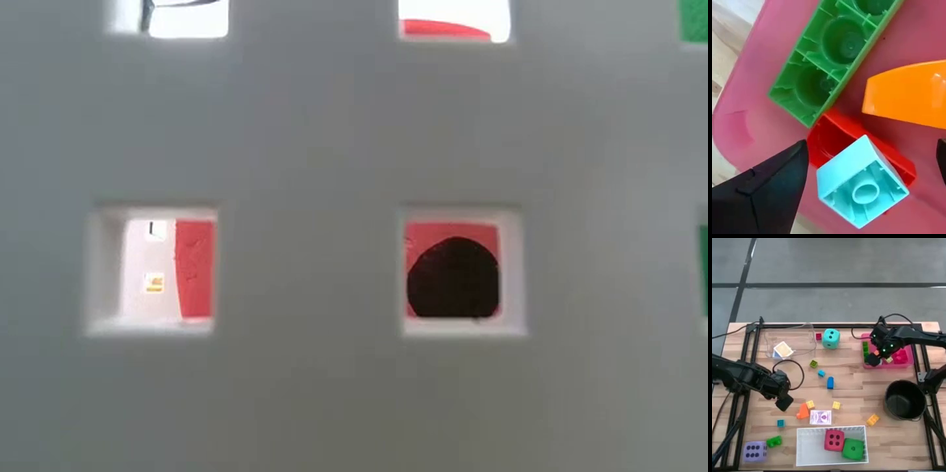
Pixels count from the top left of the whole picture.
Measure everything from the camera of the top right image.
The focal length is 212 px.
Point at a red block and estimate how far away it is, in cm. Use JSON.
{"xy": [830, 140], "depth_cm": 12.2}
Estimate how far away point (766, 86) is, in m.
0.160
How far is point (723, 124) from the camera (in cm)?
17.4
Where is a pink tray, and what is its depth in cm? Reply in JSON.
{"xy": [748, 77], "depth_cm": 16.1}
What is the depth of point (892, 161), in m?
0.116
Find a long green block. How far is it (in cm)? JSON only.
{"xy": [833, 55], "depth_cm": 11.9}
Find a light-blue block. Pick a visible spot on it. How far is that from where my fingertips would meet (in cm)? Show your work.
Where the fingertips would meet: pixel (878, 152), depth ~ 10.9 cm
Light-blue block: pixel (862, 182), depth ~ 9.2 cm
Ahead = object depth - fingertip depth = 9.2 - 10.9 = -1.7 cm
Right of the fingertips ~ -0.9 cm
Down from the fingertips ~ 1.0 cm
Distance = sqrt(ahead**2 + right**2 + down**2) = sqrt((-1.7)**2 + (-0.9)**2 + 1.0**2) = 2.2 cm
